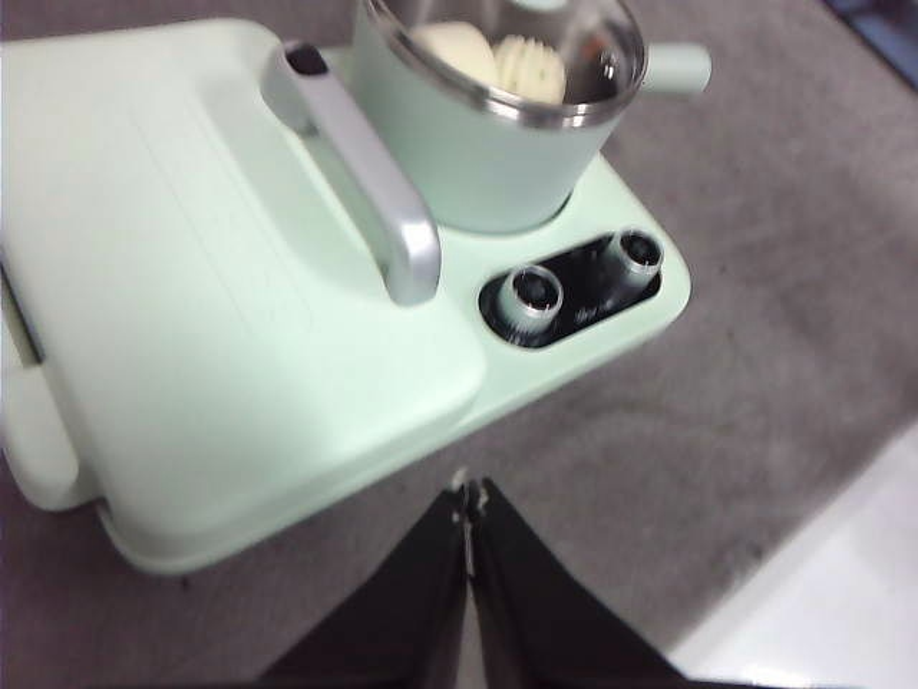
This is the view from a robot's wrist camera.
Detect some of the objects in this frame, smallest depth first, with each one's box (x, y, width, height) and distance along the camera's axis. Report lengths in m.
mint green electric griddle: [3, 20, 687, 553]; 0.263 m
mint green cooking pot: [351, 0, 359, 233]; 0.332 m
white food piece: [495, 36, 72, 69]; 0.357 m

